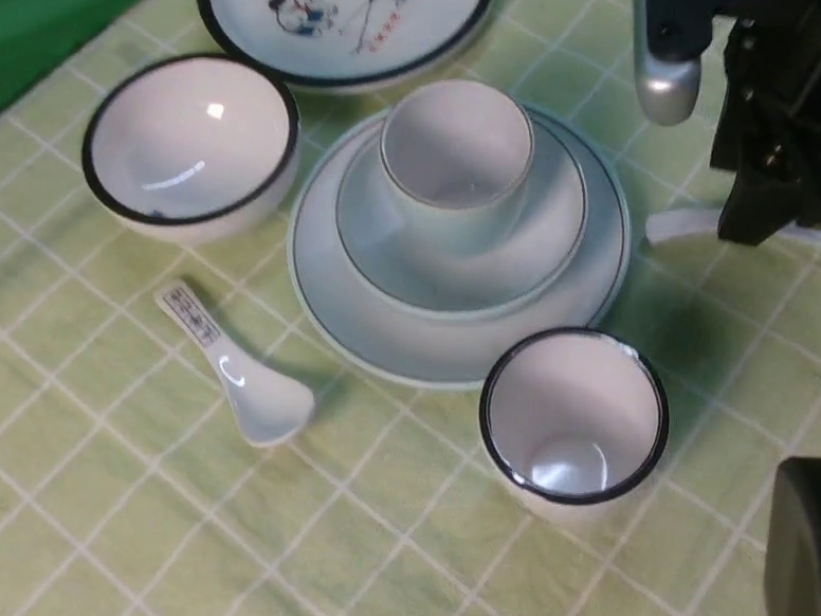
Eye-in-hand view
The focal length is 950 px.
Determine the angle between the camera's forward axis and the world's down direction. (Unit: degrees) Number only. 29
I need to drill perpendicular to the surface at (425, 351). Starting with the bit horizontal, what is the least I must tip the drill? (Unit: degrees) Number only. 75
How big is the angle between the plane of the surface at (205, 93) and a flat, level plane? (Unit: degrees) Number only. 46
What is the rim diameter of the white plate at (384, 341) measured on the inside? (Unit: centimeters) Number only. 16.4
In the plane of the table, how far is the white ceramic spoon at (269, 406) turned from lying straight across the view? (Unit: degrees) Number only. 46
